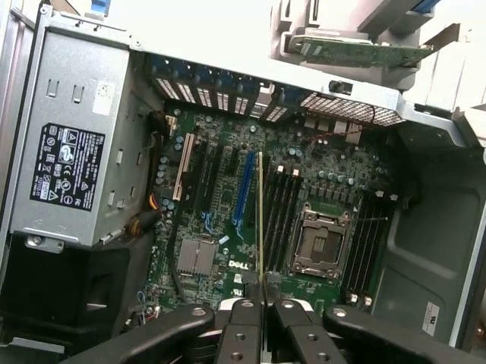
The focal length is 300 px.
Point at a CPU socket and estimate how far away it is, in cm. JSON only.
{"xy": [320, 243], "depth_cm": 39.7}
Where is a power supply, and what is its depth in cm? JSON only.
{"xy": [68, 166], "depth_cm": 23.8}
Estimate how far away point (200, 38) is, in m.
0.394
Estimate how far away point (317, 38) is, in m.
0.327
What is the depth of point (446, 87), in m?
0.420
